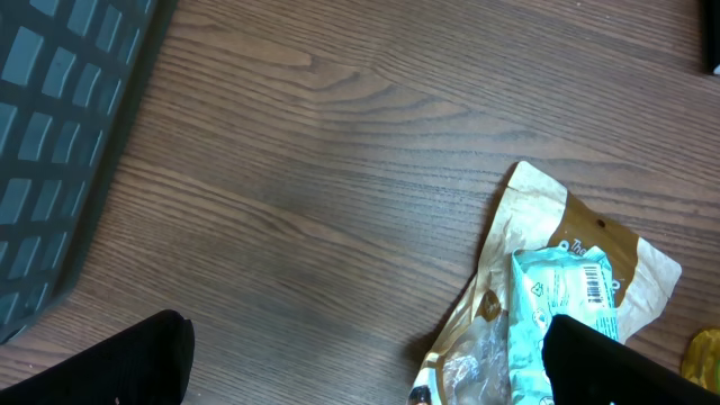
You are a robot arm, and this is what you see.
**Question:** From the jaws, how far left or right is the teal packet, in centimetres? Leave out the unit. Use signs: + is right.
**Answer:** 13.1

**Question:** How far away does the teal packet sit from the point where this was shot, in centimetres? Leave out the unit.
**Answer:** 23.7

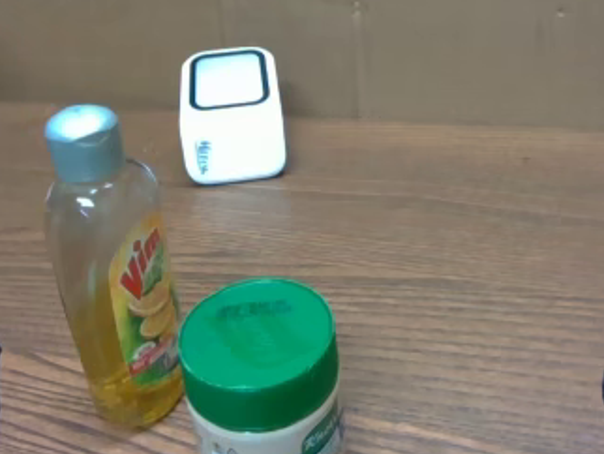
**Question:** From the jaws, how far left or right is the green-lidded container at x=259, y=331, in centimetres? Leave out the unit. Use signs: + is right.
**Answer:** -2.4

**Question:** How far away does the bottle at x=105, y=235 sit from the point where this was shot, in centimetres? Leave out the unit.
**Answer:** 27.1

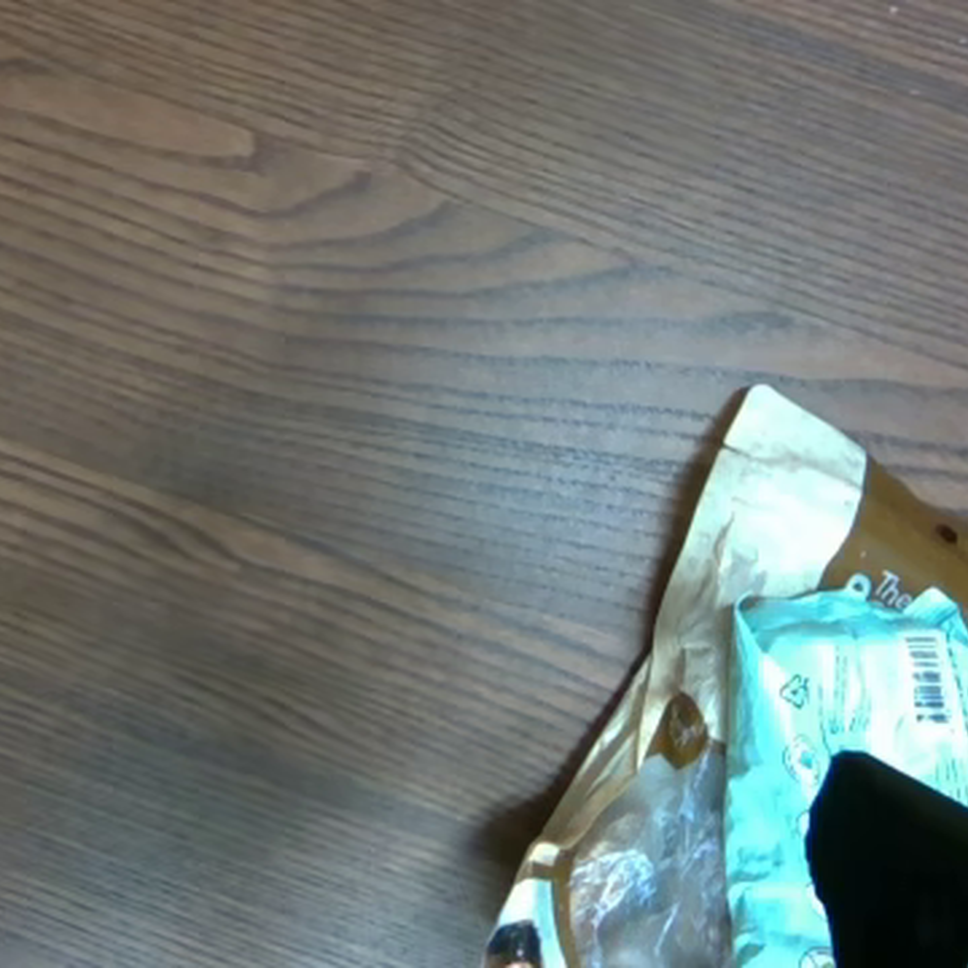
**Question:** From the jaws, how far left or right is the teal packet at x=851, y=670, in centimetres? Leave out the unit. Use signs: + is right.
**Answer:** 13.1

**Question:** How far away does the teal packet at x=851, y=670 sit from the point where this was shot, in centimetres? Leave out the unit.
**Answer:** 23.7

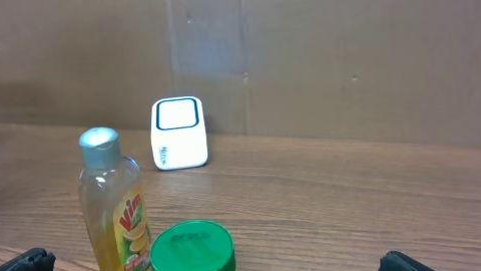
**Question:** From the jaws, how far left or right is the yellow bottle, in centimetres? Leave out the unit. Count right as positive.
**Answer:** -9.4

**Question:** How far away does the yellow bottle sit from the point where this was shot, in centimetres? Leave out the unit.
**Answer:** 26.8

